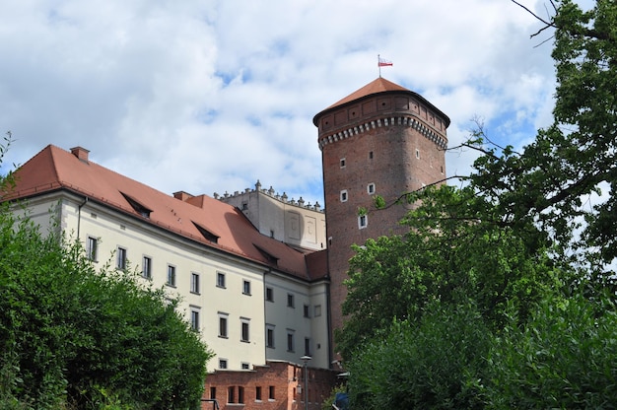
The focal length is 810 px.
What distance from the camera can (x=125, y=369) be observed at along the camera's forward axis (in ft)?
69.9

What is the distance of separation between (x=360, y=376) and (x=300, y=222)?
46365 mm

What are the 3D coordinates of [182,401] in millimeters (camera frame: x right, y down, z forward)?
(-3785, 5922, 24422)

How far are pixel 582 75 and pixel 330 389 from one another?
35890 millimetres

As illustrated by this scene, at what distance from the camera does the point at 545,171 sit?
50.8 feet

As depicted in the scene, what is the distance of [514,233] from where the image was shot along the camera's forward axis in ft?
52.9

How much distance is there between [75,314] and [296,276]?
38767mm

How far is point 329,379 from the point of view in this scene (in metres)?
48.6

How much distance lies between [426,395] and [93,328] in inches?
325

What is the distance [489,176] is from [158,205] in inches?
1445

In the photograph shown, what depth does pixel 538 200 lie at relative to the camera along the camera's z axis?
49.7ft

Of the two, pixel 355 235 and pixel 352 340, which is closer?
pixel 352 340

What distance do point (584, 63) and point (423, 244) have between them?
73.9 ft

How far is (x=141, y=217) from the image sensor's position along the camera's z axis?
45500 millimetres

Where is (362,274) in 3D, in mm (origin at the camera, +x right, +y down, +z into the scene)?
(2751, 3559, 41531)

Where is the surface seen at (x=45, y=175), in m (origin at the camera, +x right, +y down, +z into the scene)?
(-13.68, -1.51, 42.22)

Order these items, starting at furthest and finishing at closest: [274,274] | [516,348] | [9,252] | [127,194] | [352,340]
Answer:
[274,274], [127,194], [352,340], [9,252], [516,348]

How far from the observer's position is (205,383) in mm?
42000

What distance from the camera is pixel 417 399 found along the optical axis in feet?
58.9

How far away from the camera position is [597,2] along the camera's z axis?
53.4 ft

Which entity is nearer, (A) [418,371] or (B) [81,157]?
(A) [418,371]

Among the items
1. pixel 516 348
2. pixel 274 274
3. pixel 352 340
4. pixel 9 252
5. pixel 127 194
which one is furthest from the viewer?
pixel 274 274

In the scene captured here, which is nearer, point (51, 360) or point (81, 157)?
point (51, 360)
